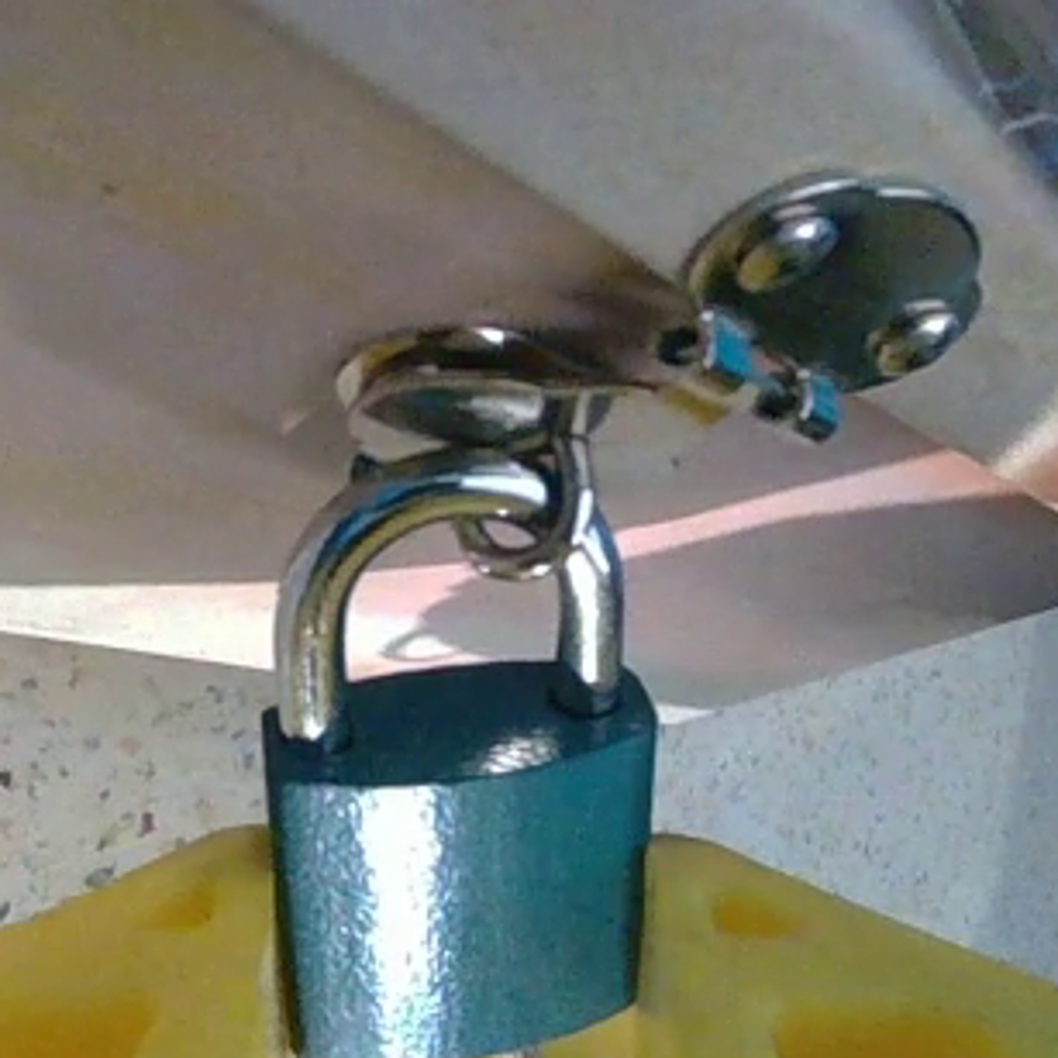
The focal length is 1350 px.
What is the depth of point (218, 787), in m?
0.20
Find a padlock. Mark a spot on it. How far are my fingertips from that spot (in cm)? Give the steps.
Where the fingertips would meet: pixel (465, 918), depth ~ 9.3 cm
Padlock: pixel (460, 808), depth ~ 7.9 cm
Ahead = object depth - fingertip depth = 7.9 - 9.3 = -1.4 cm
Right of the fingertips ~ -0.1 cm
Down from the fingertips ~ -1.2 cm
Total distance = sqrt(ahead**2 + right**2 + down**2) = sqrt((-1.4)**2 + (-0.1)**2 + (-1.2)**2) = 1.8 cm
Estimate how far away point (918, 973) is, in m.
0.07
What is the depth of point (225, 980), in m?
0.07
